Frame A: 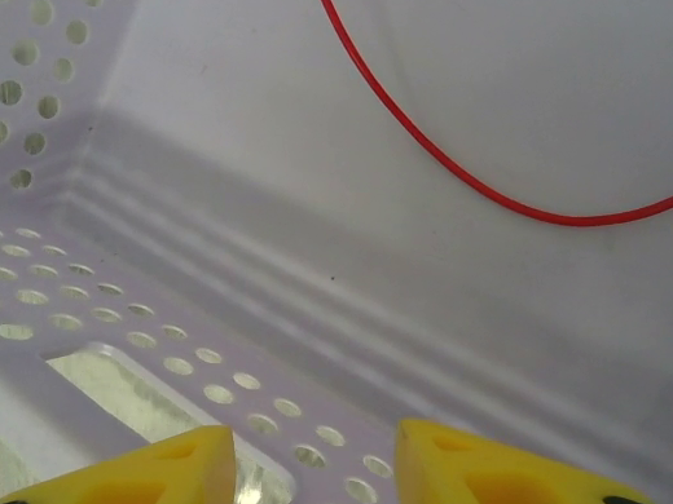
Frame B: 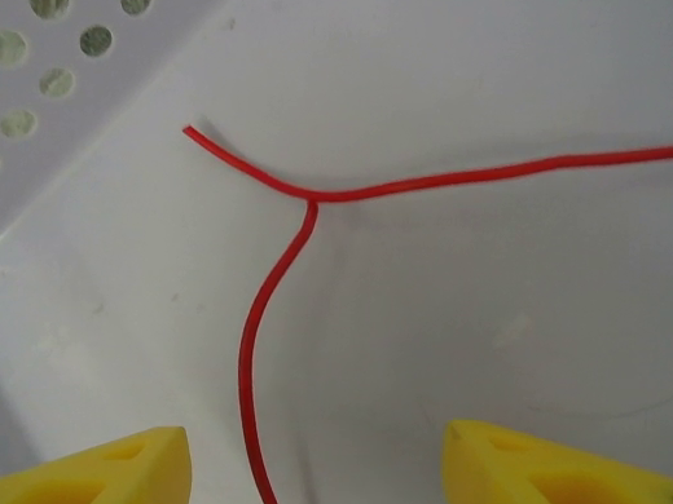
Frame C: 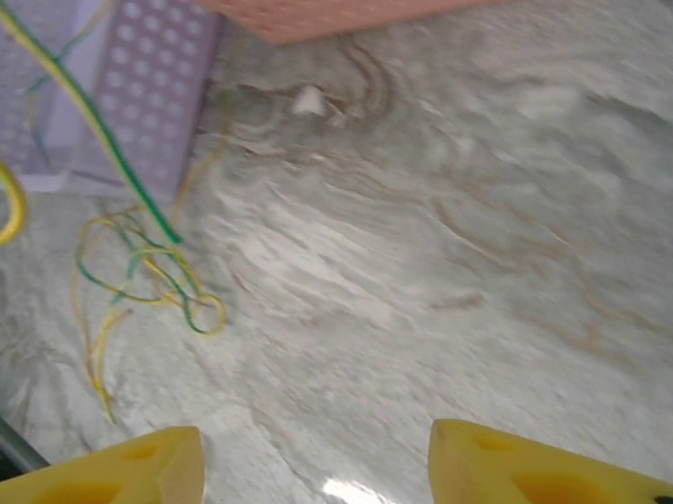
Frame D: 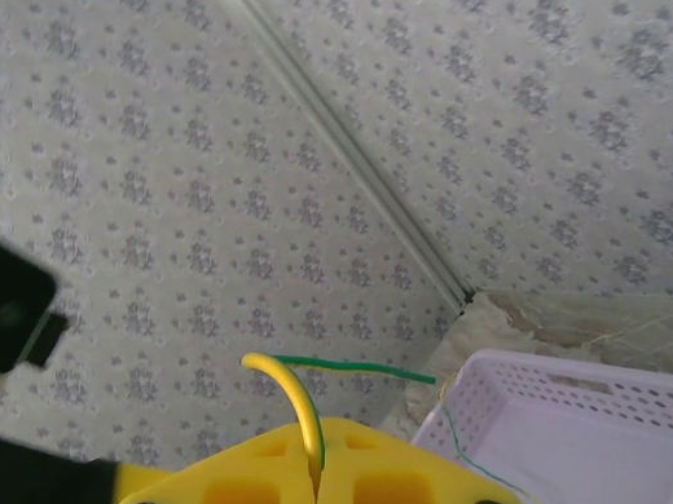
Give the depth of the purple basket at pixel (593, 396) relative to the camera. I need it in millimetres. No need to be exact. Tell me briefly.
Its depth is about 518 mm.
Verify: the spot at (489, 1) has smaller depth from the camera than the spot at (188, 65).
Yes
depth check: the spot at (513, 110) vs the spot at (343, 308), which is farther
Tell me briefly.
I think the spot at (343, 308).
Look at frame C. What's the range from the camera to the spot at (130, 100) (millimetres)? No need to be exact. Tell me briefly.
I'd say 304 mm.
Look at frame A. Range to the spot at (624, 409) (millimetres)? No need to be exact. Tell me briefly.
Somewhere near 138 mm.
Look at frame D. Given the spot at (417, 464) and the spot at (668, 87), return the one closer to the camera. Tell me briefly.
That's the spot at (417, 464).
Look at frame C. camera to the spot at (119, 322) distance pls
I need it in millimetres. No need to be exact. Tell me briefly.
Looks like 363 mm.
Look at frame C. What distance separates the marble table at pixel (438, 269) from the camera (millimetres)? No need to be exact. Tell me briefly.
Roughly 229 mm from the viewpoint.
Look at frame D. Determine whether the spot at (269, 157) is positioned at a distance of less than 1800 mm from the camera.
Yes
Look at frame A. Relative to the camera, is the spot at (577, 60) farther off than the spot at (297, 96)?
No
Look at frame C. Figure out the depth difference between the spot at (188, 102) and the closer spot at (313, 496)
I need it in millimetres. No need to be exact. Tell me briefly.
That's about 99 mm.
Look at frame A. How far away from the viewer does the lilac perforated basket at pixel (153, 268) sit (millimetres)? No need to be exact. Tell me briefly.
I'd estimate 189 mm.
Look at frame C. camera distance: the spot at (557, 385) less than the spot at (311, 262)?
Yes
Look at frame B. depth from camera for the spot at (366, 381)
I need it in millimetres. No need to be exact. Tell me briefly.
Its depth is about 118 mm.
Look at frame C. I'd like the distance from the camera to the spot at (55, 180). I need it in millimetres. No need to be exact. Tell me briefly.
Depth: 287 mm.
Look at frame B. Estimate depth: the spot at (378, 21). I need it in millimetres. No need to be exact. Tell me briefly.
Approximately 130 mm.
